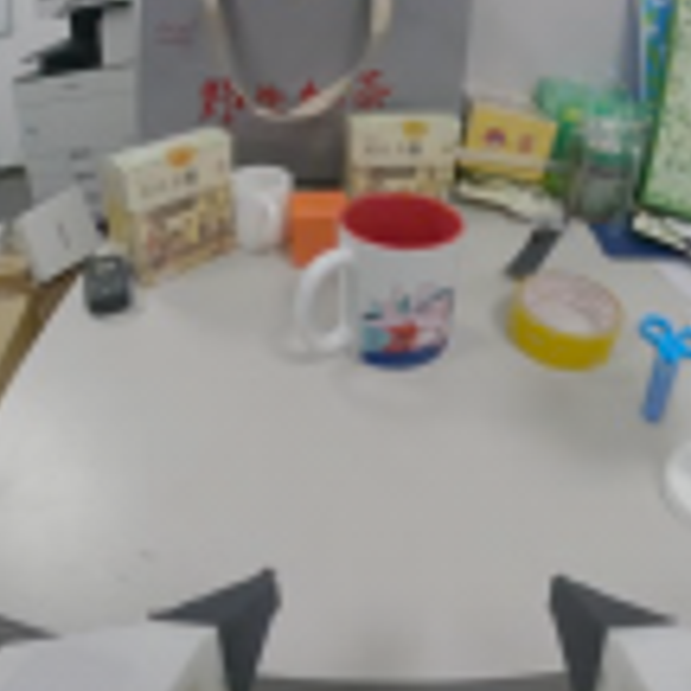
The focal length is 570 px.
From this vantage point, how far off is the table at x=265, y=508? 29.0 cm
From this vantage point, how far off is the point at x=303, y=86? 47.2 cm
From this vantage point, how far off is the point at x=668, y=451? 31.2 cm
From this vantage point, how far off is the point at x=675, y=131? 49.1 cm
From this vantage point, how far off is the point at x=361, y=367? 37.9 cm
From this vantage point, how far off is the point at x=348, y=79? 45.9 cm
